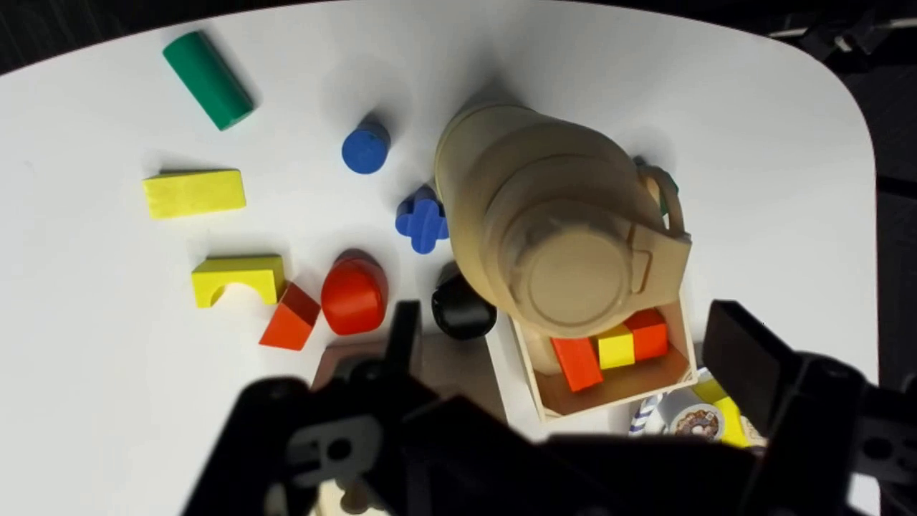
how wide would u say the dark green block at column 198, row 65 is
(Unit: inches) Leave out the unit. 1.2
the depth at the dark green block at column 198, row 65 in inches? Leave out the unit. 14.2
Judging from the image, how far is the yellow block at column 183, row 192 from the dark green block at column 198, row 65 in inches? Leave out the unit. 3.8
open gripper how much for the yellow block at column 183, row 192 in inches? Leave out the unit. 1.2
